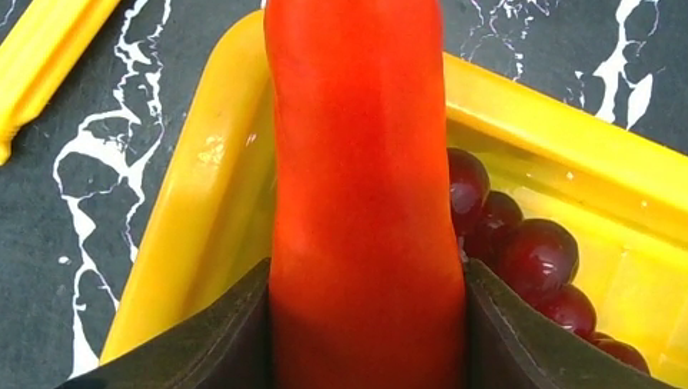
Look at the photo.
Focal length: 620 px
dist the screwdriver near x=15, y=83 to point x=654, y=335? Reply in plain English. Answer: About 19.8 cm.
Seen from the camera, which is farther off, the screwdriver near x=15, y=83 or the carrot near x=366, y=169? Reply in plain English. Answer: I'd go with the screwdriver.
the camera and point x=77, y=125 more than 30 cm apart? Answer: no
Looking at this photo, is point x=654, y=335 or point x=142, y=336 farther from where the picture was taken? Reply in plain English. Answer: Point x=654, y=335.
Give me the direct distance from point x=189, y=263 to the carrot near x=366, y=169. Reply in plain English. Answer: It's about 4.6 cm.
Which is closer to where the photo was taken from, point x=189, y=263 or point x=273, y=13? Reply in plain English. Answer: It's point x=273, y=13.
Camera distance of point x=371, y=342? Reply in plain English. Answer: Looks like 10.7 cm.
